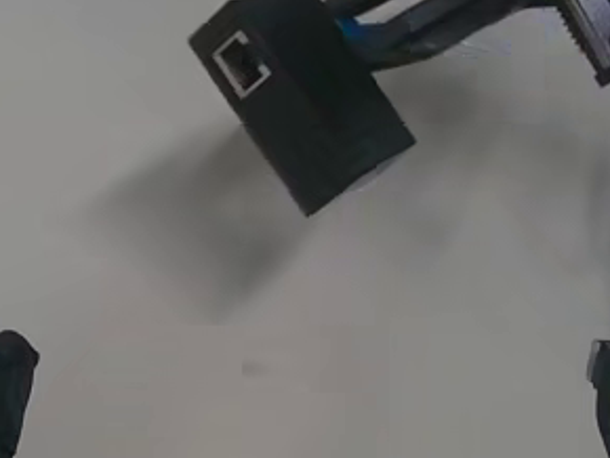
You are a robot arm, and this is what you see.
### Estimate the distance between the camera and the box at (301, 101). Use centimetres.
~22.3 centimetres

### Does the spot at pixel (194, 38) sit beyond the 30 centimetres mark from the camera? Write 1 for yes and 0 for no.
0

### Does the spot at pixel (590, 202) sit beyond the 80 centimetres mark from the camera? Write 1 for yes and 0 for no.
0

